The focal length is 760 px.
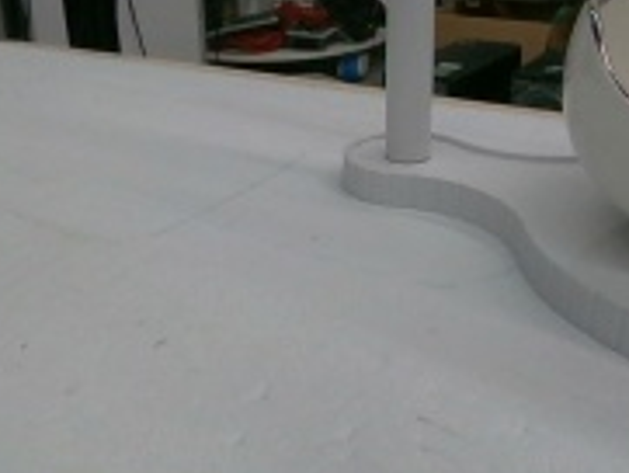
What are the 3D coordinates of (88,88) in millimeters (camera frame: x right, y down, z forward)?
(-164, -107, 530)

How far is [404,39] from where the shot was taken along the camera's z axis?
318 mm

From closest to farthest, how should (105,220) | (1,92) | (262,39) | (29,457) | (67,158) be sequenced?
(29,457) < (105,220) < (67,158) < (1,92) < (262,39)

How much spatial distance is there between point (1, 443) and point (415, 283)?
0.14 m

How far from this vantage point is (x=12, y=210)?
1.095 feet

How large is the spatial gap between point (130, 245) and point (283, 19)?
9.966 feet

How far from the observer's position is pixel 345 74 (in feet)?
10.09

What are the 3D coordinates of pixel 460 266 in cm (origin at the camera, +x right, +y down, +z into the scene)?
(5.1, 1.0, 27.7)

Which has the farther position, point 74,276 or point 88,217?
point 88,217

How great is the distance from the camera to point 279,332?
0.24m

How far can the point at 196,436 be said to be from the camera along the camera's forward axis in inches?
7.77

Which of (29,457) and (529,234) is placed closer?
(29,457)

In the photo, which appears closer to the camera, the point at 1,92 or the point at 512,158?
the point at 512,158

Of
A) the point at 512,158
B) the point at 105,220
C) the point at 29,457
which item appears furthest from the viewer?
the point at 512,158

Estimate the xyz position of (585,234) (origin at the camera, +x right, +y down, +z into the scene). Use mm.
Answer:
(91, -1, 269)

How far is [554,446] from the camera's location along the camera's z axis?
0.19 metres

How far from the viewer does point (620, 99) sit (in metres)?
0.22

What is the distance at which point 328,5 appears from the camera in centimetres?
340.2

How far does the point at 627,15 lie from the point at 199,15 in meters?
2.58

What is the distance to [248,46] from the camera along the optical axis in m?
3.09

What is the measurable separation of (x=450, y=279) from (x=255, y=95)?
0.26 m

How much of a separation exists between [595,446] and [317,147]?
23.7 centimetres

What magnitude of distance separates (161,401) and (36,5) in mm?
1562
